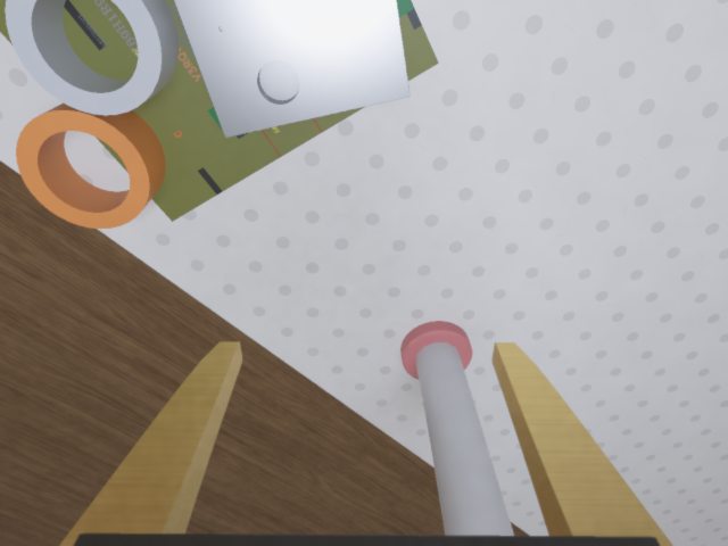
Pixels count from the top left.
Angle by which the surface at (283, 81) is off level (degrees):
0 deg
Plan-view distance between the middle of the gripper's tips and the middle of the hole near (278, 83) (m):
0.062 m
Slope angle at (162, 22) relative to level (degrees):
90 deg
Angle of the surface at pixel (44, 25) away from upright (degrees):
0 deg
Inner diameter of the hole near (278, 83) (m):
0.036 m
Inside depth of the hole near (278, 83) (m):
0.015 m
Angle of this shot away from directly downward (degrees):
34 deg
